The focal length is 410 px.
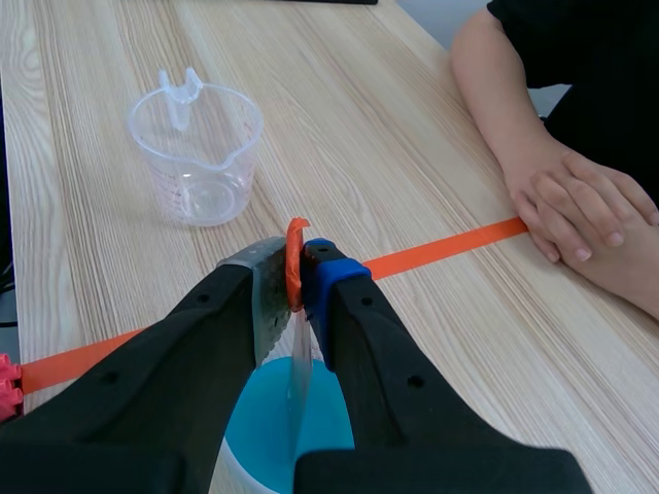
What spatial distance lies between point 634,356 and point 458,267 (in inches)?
6.70

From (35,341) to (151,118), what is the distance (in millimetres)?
173

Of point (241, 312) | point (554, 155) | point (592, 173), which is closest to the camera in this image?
point (241, 312)

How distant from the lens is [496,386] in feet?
1.005

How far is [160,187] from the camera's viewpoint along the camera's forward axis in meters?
0.302

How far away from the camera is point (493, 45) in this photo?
528mm

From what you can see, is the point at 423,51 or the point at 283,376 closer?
the point at 283,376

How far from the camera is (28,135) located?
1.184ft

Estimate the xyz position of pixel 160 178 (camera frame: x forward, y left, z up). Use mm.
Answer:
(290, 127, 48)

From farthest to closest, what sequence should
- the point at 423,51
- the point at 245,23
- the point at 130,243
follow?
the point at 423,51, the point at 245,23, the point at 130,243

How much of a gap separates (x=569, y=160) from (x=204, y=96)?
1.126 ft

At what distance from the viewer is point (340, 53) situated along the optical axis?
569mm

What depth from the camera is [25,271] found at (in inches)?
11.20

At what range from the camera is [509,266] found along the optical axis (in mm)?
386

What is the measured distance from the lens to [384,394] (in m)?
0.064

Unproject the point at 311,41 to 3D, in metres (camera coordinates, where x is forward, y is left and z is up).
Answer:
(0.574, 0.035, 0.291)

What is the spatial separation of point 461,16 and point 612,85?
0.398 m

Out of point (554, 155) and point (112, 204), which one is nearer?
point (112, 204)

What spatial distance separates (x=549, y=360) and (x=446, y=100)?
36.8 centimetres

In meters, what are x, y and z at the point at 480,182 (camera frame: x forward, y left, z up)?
(0.456, -0.164, 0.070)

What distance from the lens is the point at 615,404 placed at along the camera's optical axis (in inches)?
12.48

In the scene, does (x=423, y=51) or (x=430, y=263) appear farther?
(x=423, y=51)

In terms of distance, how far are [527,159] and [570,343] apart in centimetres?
19.9
